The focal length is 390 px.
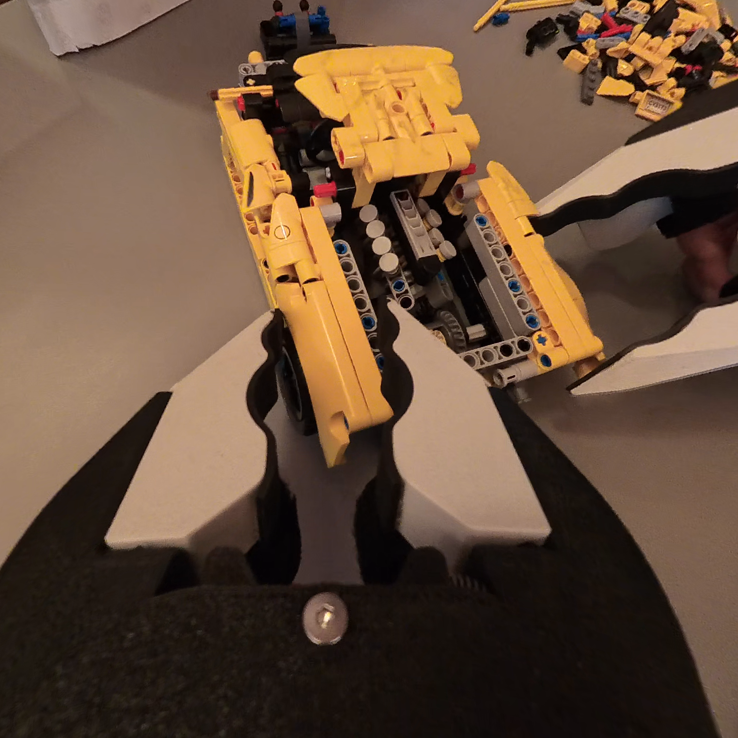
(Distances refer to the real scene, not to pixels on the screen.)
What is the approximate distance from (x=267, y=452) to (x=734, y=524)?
0.253 metres

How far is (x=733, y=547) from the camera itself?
215 mm

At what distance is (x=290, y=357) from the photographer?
0.468 ft

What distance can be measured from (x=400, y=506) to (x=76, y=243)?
0.612 feet

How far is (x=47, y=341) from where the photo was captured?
0.152 meters

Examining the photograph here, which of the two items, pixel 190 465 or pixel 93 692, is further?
pixel 190 465

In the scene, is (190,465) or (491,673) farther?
(190,465)

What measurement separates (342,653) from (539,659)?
0.076ft

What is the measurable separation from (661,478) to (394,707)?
221mm

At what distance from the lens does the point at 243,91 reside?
0.512 ft

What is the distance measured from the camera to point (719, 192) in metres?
0.168

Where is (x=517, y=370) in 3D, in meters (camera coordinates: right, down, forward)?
(0.055, 0.000, 0.154)

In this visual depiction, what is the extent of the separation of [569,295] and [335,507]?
0.128 m

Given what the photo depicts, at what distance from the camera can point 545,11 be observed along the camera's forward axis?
30.4 centimetres

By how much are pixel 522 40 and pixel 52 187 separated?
1.080 feet

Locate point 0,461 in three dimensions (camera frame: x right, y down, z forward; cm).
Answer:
(-14.0, 3.5, 13.7)

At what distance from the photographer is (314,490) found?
0.167 metres

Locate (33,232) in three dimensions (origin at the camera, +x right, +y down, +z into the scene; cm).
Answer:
(-15.3, -6.3, 16.0)

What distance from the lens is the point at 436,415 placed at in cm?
8.9

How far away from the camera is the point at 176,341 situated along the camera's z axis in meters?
0.166
